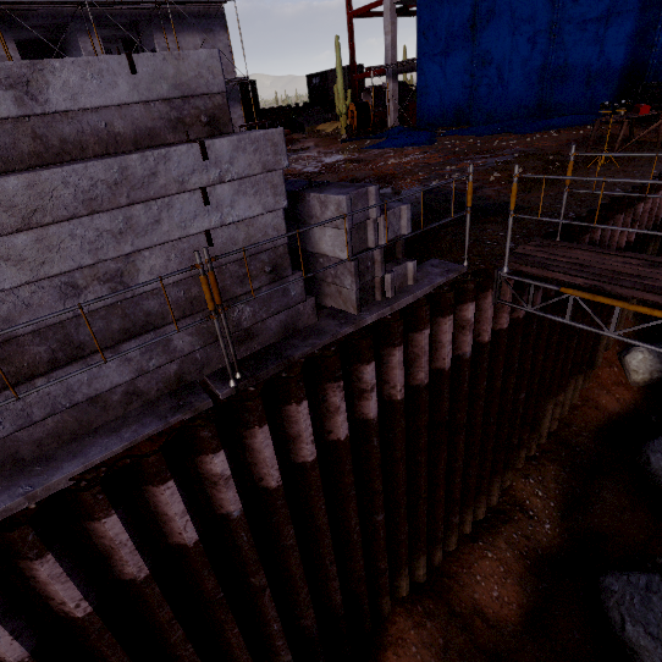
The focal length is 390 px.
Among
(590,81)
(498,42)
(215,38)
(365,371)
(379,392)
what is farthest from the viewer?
(215,38)

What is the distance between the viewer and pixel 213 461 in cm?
374

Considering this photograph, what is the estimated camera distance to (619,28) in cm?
1639

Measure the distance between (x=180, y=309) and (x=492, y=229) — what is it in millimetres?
5942

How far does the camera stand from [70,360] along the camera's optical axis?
3.25 m

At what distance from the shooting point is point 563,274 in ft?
17.6

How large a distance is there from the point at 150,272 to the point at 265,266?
120 centimetres

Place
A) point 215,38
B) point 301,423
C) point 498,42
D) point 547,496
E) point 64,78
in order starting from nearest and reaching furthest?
1. point 64,78
2. point 301,423
3. point 547,496
4. point 498,42
5. point 215,38

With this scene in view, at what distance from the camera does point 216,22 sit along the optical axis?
22.6 m

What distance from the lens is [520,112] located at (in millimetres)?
20498

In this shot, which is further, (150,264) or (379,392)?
(379,392)

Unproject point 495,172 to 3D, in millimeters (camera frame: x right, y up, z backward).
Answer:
(4540, 4438, -11025)

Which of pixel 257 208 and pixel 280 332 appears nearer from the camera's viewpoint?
pixel 257 208

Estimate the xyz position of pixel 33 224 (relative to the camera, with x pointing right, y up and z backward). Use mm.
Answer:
(-2231, 803, -2759)

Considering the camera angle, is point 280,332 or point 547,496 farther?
point 547,496

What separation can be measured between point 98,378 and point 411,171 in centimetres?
1251

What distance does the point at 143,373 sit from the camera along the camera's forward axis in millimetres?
3659

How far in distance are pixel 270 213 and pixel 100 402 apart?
2.45 meters

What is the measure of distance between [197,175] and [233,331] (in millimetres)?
1605

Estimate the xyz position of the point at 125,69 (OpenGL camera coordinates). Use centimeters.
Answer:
(-182, 231, -324)

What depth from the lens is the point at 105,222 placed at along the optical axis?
3032mm

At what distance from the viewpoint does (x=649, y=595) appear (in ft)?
23.6

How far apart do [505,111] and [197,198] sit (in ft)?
75.7
